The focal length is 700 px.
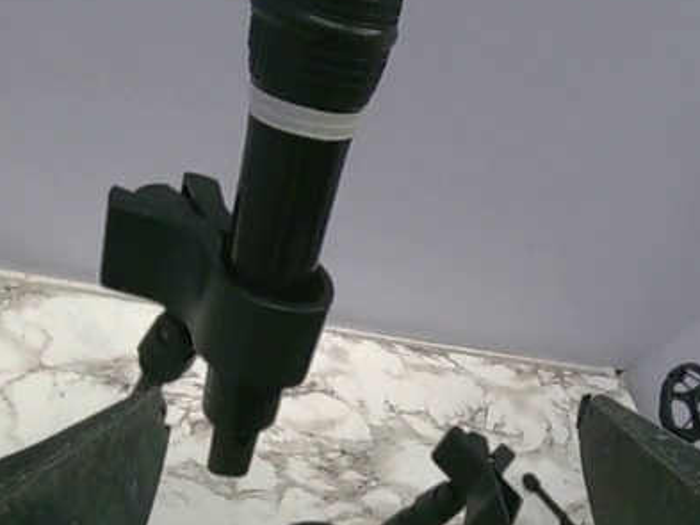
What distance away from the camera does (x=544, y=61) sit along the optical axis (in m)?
0.555

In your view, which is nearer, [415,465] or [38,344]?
[38,344]

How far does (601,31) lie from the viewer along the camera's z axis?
1.780ft

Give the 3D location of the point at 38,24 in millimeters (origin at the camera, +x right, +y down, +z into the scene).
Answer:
(-191, -145, 454)

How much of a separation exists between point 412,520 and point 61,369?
0.304m

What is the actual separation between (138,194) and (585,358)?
0.827 metres

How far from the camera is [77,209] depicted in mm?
574

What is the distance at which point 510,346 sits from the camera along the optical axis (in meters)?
0.895

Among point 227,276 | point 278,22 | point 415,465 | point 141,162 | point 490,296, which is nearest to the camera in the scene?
point 278,22

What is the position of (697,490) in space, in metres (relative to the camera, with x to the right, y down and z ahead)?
(0.046, 0.030, 0.087)

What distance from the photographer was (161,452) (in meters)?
0.149

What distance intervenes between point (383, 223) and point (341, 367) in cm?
16.3

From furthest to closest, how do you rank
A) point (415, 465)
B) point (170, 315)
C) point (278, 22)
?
1. point (415, 465)
2. point (170, 315)
3. point (278, 22)

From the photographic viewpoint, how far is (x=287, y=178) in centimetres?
23.1

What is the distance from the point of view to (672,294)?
0.889m

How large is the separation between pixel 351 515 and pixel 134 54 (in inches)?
16.18

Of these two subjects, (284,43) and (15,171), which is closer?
(284,43)

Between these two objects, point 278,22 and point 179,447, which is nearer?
point 278,22

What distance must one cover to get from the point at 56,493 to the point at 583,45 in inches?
21.29

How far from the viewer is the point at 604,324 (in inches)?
35.84

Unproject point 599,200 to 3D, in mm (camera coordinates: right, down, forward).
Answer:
(255, -64, 704)

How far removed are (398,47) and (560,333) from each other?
51.7cm

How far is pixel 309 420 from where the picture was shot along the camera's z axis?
0.658 meters
